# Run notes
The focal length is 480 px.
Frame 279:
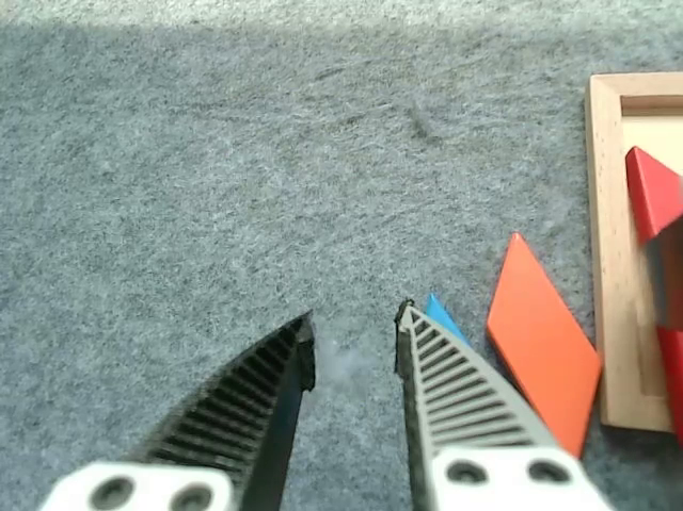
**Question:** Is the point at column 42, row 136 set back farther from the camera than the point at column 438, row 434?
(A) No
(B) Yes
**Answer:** B

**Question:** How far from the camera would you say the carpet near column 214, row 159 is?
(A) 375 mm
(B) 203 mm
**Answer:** B

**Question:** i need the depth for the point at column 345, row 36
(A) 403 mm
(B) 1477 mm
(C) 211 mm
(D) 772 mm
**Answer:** C

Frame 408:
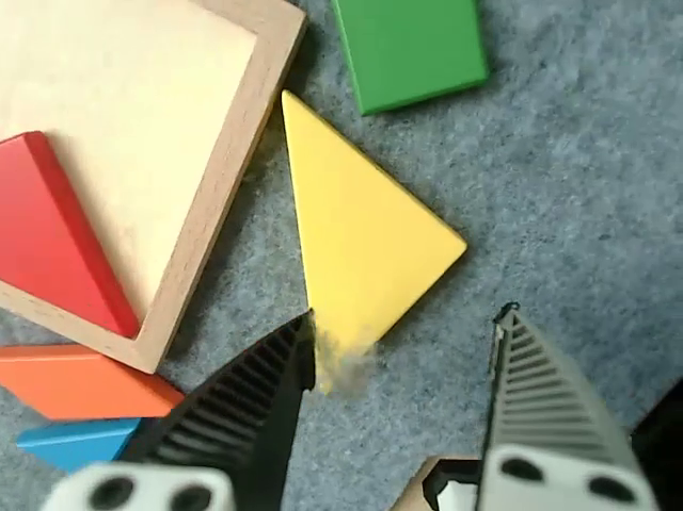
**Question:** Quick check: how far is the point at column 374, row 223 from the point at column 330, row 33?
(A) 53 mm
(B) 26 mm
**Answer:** A

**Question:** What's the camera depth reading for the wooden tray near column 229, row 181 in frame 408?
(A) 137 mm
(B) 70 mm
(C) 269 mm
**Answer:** A

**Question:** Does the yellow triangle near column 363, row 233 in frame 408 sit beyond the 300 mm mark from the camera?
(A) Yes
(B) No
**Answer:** B

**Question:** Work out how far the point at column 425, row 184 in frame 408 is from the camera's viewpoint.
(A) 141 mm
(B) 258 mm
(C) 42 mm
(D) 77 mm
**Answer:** A

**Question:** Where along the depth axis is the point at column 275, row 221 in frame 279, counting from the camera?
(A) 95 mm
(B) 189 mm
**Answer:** B

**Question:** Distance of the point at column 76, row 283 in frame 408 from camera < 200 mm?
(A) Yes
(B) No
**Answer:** A

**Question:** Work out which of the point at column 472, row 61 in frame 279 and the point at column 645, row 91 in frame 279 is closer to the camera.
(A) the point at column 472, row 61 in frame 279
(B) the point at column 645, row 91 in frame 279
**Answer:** B

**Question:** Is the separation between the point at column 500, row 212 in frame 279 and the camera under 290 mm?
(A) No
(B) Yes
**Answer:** B

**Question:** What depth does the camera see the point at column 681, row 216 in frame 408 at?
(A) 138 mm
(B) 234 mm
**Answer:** A

